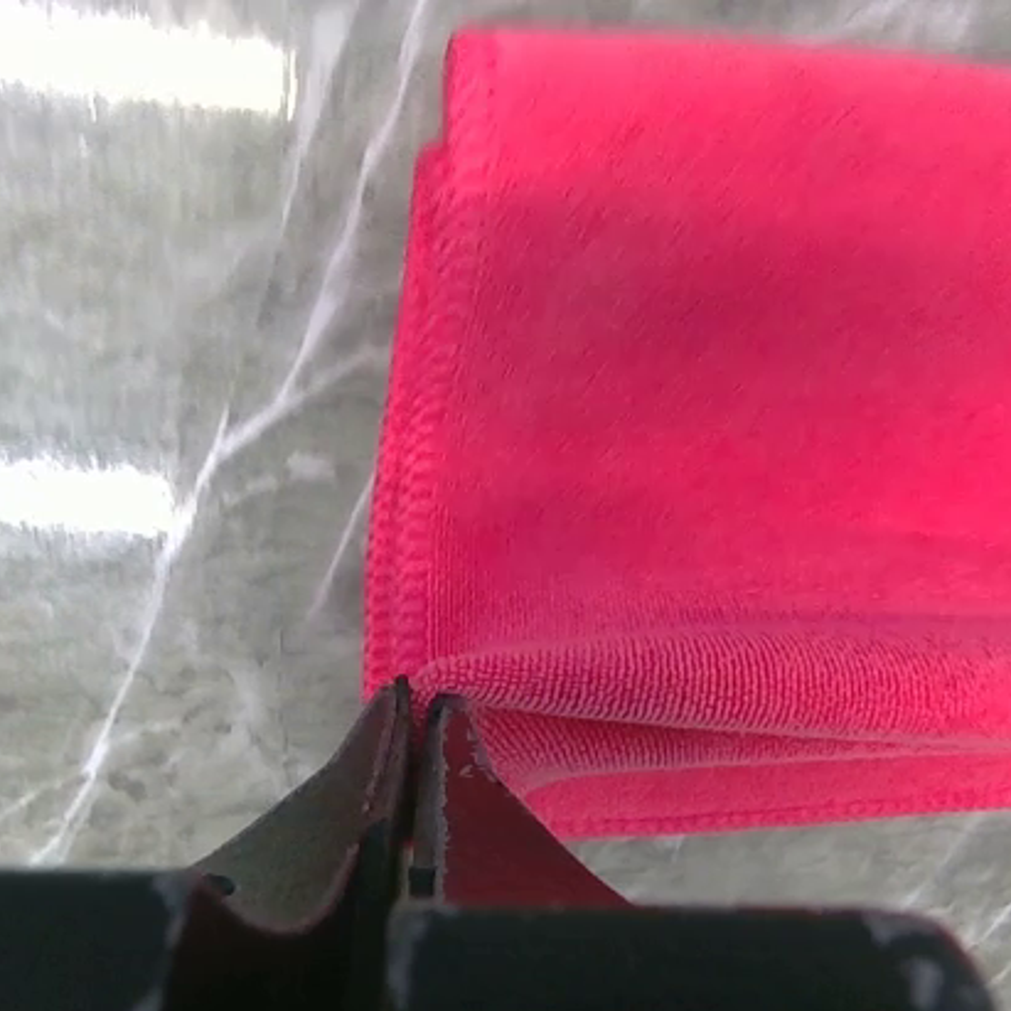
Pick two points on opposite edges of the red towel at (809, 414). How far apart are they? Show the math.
Actual size ≈ 14.8 cm
Edge pixels: (809, 50), (809, 820)
Size in the image = 820 - 50 = 770 px
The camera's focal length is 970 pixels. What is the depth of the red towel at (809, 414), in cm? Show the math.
Distance = focal length · actual size / size in the image = 970 · 14.8 / 770 = 18.6 cm
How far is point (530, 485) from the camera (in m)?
0.18
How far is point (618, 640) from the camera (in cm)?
16.5
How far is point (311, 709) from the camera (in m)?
0.20
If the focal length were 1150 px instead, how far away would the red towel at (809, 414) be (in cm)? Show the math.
Distance = focal length · actual size / size in the image = 1150 · 14.8 / 770 = 22.1 cm
